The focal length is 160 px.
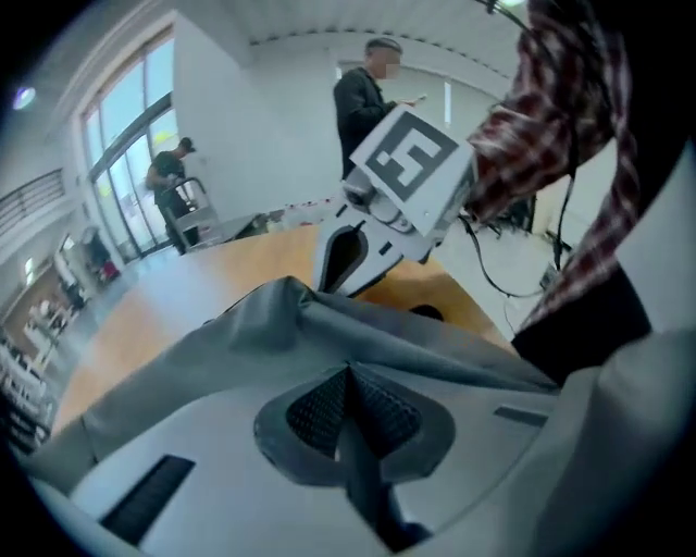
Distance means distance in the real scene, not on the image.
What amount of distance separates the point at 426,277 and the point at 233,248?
540 mm

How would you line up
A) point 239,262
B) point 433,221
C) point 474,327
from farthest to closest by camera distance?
1. point 239,262
2. point 474,327
3. point 433,221

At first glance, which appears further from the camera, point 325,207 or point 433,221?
point 325,207

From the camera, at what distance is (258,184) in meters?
2.013

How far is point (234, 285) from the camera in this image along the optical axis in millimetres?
302

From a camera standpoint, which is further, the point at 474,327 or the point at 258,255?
the point at 258,255

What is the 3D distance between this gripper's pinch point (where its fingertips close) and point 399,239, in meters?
0.100

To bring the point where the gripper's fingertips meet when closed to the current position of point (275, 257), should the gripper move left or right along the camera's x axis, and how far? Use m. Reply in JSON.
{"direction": "left", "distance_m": 0.179}

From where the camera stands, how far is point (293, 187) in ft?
6.999

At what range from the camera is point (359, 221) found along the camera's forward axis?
15.6 cm

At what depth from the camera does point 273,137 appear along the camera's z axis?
1685 mm

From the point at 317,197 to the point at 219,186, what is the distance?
4.997 feet

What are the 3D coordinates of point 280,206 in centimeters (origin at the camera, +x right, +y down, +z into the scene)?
(-100.6, -112.6, 225.7)

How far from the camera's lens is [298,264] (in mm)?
336

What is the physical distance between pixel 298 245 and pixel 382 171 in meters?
0.339

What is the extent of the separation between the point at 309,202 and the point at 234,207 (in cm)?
119.4

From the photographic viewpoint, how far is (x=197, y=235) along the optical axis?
1819 mm

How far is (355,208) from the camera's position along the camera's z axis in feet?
0.506

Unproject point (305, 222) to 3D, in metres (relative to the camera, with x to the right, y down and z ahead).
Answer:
(-0.616, -0.860, 2.313)

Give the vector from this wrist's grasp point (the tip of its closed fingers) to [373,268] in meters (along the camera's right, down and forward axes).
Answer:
(0.017, -0.065, 0.040)

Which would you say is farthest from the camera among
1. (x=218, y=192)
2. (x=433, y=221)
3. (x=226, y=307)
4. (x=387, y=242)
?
(x=218, y=192)

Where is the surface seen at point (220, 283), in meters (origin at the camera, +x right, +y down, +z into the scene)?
(-0.283, 0.007, 0.314)

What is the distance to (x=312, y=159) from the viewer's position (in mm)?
1948

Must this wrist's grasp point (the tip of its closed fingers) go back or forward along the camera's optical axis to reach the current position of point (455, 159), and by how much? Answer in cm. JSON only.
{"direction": "back", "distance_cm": 3.3}

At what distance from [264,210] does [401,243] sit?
2.695m

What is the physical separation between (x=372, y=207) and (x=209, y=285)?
0.389 meters

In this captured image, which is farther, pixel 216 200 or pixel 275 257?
pixel 216 200
